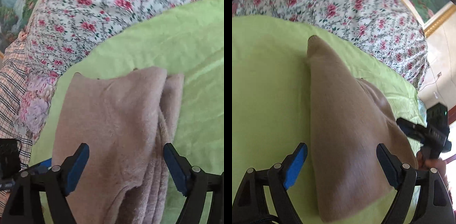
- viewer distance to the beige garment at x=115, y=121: 16.8 centimetres
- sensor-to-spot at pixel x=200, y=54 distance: 14.2 centimetres
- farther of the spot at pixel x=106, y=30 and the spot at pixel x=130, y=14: the spot at pixel x=106, y=30
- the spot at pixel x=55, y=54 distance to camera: 48.3 centimetres
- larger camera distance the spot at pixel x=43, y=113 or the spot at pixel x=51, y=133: the spot at pixel x=43, y=113
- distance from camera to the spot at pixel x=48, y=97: 64.9 centimetres
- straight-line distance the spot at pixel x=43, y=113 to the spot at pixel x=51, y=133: 25.7 centimetres
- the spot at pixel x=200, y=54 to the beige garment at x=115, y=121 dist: 17.9 centimetres
